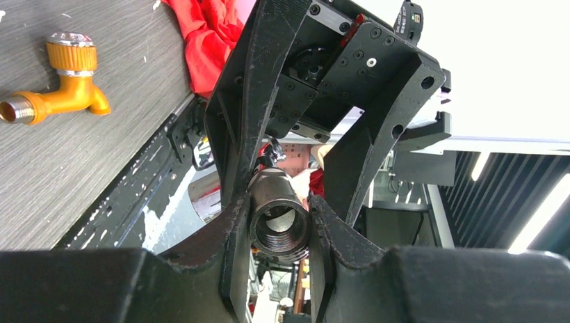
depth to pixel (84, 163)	32.2 centimeters
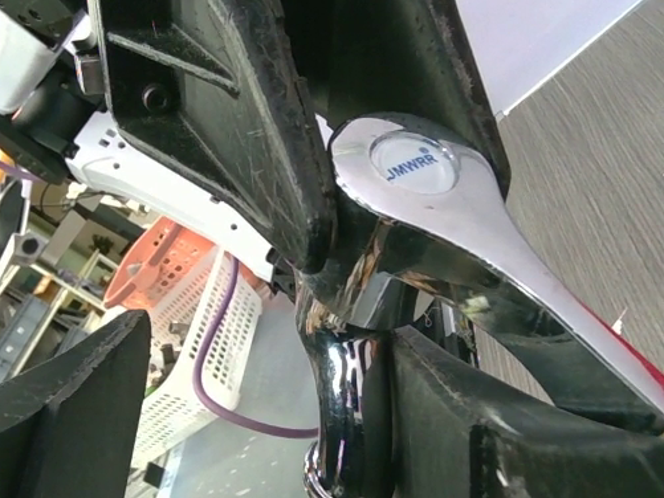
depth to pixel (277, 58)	9.5 centimeters
